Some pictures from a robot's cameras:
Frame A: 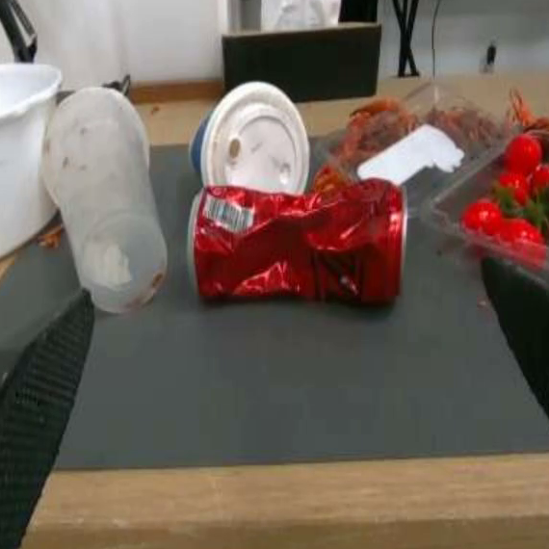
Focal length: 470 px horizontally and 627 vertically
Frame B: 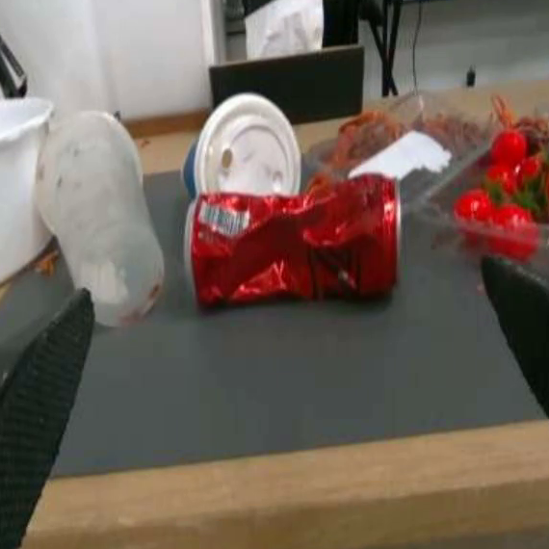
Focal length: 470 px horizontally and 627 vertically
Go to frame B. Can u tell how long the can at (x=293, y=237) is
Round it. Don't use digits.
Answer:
twelve centimetres
